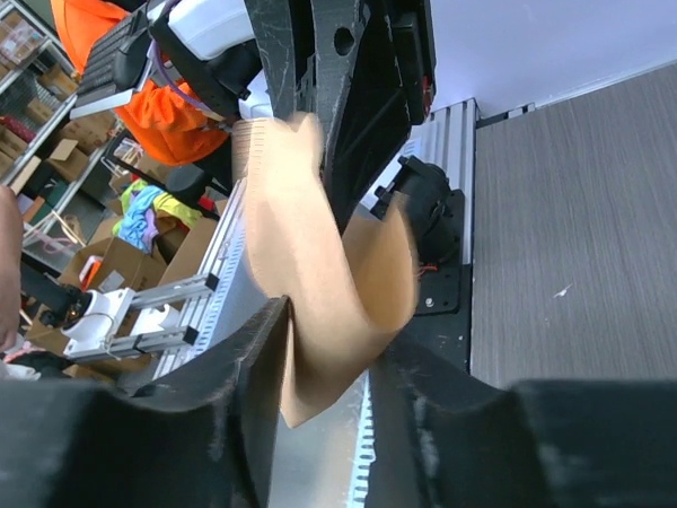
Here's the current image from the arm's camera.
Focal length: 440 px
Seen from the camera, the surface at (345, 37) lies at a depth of 6.4 in.
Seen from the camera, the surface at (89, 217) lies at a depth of 145.5 in.
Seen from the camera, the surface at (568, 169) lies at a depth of 22.2 in.
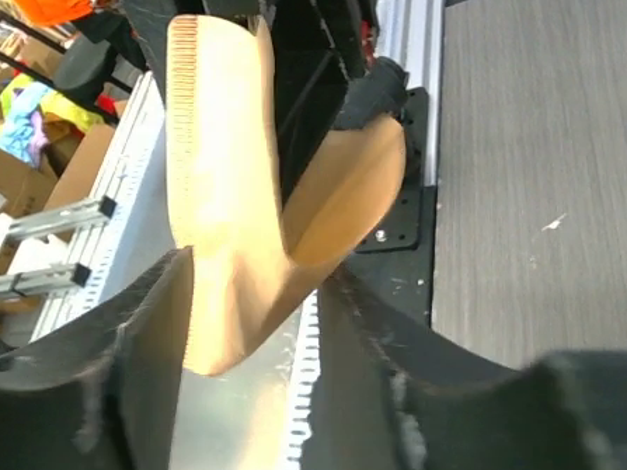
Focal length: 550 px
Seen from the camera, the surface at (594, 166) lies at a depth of 18.8 in.
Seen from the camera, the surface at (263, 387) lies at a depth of 21.0 in.
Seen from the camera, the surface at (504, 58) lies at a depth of 22.8 in.
